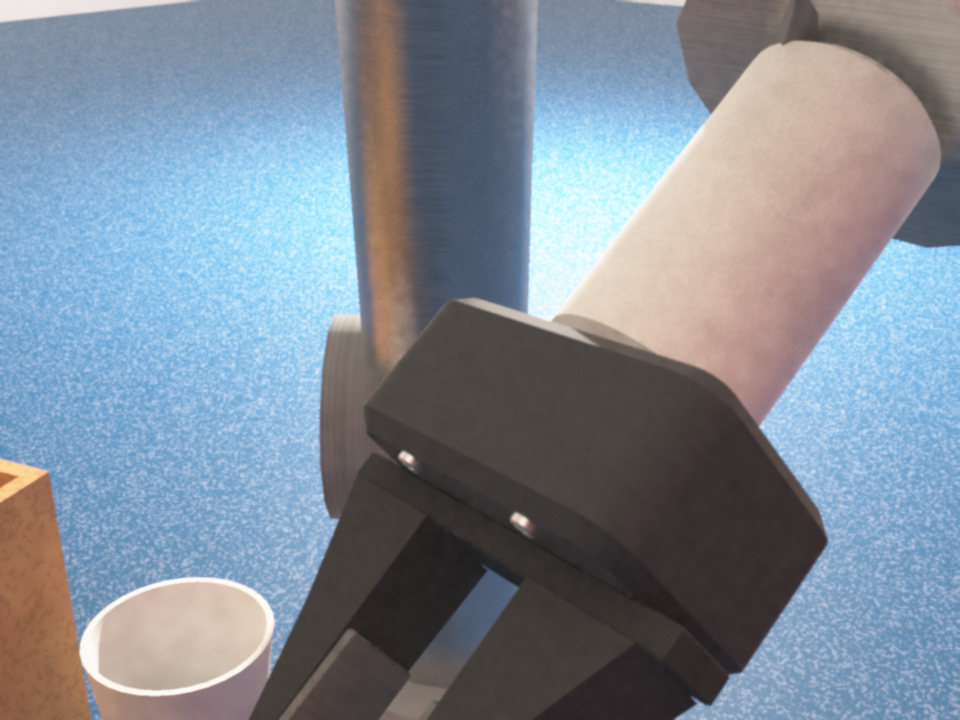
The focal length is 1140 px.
Does the spot at x=366, y=598 or the spot at x=17, y=604 sit farther from the camera?
The spot at x=17, y=604
Does the spot at x=375, y=4 or the spot at x=137, y=123 sit farther from the camera?
The spot at x=137, y=123
Does the spot at x=791, y=286 or the spot at x=169, y=457 sit farther from the camera?
The spot at x=169, y=457
What's the 3D distance the spot at x=17, y=604 to the spot at x=234, y=577? Answer in centimeters.
About 23 centimeters
What's the distance from my viewpoint to the spot at x=234, y=577? Answer in centimeters.
About 76 centimeters
Give me the direct distance from the spot at x=169, y=457 to the spot at x=366, y=598. Answer in centimeters.
About 74 centimeters
